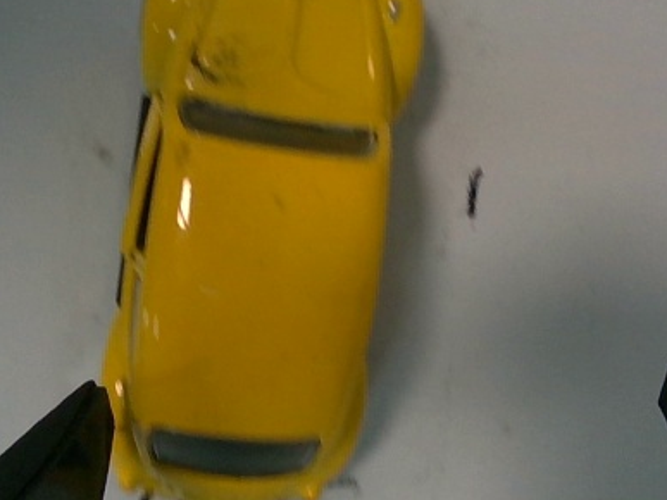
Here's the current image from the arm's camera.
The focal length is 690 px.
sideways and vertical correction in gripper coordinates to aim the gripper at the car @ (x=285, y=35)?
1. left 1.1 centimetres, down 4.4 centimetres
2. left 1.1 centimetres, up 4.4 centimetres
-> 2. left 1.1 centimetres, up 4.4 centimetres
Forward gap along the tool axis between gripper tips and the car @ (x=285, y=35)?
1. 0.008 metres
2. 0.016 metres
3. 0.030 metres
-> 3. 0.030 metres
